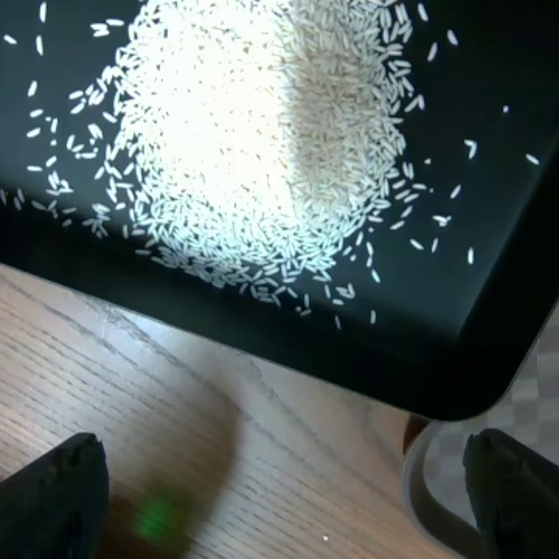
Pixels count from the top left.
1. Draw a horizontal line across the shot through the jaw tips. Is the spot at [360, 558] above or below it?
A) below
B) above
A
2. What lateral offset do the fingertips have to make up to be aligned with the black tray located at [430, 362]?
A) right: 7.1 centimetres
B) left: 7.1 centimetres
A
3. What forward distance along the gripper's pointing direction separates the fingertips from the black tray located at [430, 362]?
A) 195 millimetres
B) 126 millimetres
B
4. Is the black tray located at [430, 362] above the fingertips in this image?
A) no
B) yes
B
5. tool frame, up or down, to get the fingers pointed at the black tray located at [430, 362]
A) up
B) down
B
